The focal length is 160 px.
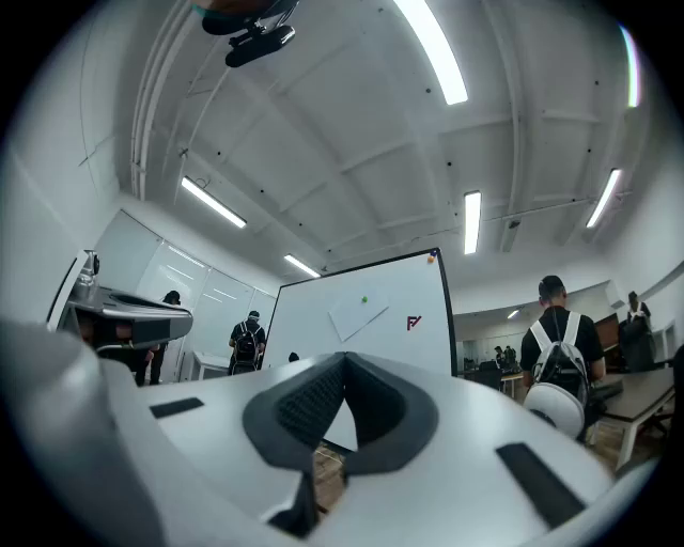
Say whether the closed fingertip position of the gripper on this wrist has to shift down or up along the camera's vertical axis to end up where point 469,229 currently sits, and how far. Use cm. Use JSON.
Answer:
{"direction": "up", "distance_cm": 65.9}

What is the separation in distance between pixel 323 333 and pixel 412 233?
11.145ft

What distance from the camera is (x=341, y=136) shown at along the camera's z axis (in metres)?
1.973

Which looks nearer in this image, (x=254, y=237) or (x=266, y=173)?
(x=266, y=173)

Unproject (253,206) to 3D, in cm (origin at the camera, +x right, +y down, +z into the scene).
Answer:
(-192.3, -141.6, 305.8)

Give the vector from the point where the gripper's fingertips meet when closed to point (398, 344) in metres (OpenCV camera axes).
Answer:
(0.229, 0.240, 0.499)

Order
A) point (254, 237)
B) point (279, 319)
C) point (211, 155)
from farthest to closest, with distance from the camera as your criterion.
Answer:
point (254, 237) > point (211, 155) > point (279, 319)

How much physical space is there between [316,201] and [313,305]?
2.679 metres

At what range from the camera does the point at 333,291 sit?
955mm

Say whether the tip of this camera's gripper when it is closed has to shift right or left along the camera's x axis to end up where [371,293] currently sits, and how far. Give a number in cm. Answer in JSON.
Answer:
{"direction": "right", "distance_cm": 14.6}

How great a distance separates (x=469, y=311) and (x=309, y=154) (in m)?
5.254

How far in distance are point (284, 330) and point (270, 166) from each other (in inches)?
111.20

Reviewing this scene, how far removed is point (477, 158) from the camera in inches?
66.17

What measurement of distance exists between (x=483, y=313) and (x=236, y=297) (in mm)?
6614

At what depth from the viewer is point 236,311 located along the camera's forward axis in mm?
3221

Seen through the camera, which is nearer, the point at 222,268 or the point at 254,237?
the point at 222,268

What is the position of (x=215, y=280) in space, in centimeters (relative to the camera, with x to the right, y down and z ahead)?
(-277.3, 16.9, 295.2)

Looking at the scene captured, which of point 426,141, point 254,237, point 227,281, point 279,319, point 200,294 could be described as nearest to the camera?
point 279,319

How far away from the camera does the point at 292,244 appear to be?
409.0 cm

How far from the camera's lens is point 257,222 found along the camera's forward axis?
3481mm

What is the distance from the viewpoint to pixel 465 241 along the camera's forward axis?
7.001ft

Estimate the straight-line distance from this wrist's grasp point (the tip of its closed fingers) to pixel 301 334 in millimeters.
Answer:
932

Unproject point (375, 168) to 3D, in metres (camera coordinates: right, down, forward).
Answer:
(0.526, -1.714, 2.349)

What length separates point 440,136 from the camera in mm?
1582

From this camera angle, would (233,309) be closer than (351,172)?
No

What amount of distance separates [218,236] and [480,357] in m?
7.293

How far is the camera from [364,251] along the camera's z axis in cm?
433.1
